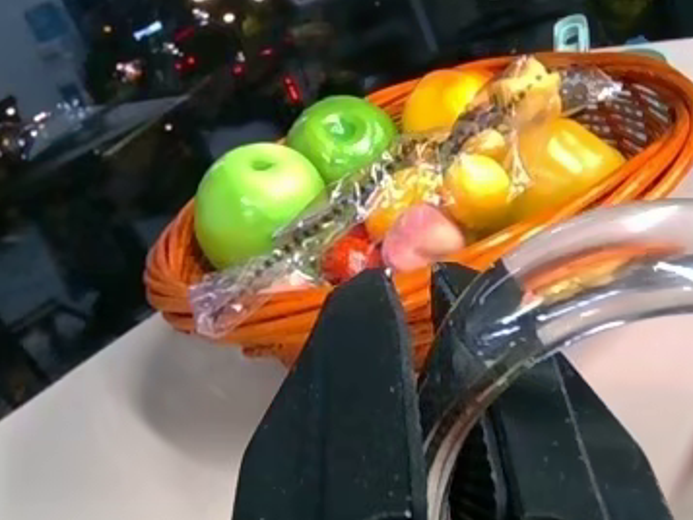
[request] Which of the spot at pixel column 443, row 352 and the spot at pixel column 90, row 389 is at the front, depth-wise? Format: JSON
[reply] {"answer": "spot at pixel column 443, row 352"}
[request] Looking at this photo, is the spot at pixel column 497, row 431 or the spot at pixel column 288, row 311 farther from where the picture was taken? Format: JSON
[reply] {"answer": "spot at pixel column 288, row 311"}
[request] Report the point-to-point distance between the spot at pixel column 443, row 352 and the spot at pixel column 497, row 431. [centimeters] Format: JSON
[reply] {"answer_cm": 1.0}
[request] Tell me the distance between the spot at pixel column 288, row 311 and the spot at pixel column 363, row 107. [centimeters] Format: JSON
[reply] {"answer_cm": 17.6}
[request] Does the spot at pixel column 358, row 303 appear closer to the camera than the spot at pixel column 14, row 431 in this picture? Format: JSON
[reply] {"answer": true}
